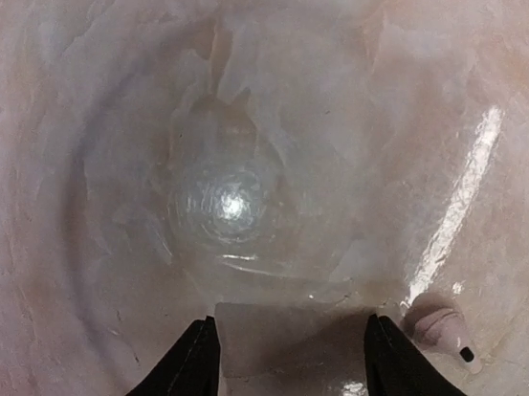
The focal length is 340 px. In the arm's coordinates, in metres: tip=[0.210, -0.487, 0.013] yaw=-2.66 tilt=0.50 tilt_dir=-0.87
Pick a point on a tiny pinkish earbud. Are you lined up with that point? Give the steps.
Tiny pinkish earbud: pixel (434, 323)
Where the gripper would land: (291, 327)
Gap right in the picture: about 0.045 m
Gap up in the picture: about 0.001 m
Picture right, in the arm's axes = (cos(yaw), sin(yaw)) = (cos(-2.66), sin(-2.66)) = (-0.886, -0.463)
Picture up, in the arm's axes = (-sin(yaw), cos(yaw)) = (0.463, -0.886)
Move = gap right * picture right + gap up * picture up = 0.045 * (-0.886, -0.463) + 0.001 * (0.463, -0.886) = (-0.039, -0.022) m
Goal = tip + move = (0.210, -0.487) + (-0.039, -0.022) = (0.171, -0.509) m
Distance to move = sqrt((-0.039)^2 + (-0.022)^2) = 0.045 m
Lined up (within 0.02 m)? 0.045 >= 0.02, so no
